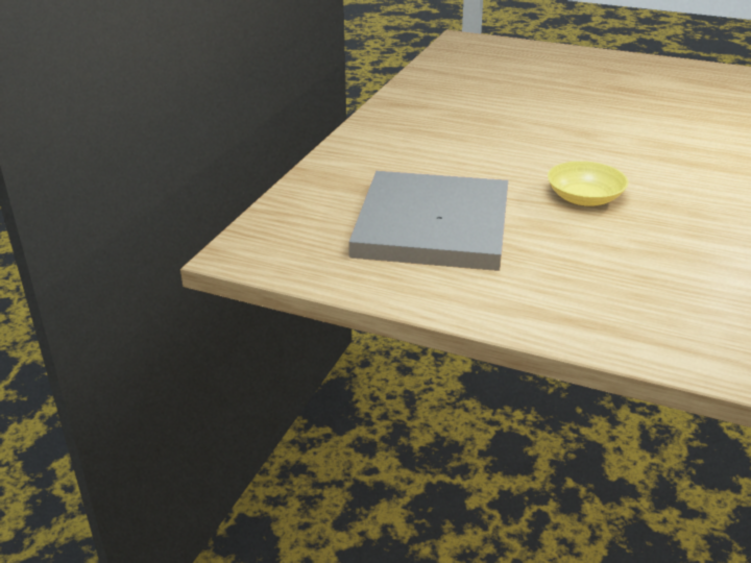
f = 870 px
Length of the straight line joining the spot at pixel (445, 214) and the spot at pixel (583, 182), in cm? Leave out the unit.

24.7

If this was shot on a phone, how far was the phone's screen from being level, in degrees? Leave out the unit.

56

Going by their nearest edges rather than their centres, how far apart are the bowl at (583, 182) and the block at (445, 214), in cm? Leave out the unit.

5.5

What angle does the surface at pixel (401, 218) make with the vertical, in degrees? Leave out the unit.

90

